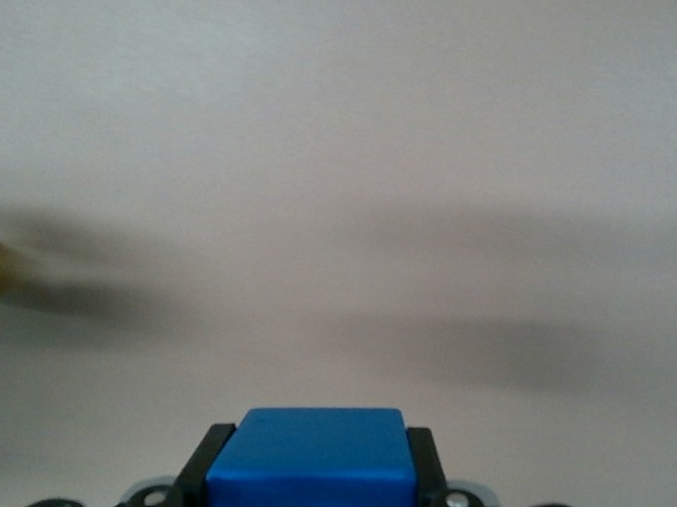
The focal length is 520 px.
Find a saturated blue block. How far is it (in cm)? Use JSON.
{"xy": [311, 488], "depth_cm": 12.0}
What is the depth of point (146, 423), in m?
0.433
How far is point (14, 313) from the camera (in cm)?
41.3
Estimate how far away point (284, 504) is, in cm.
12.0
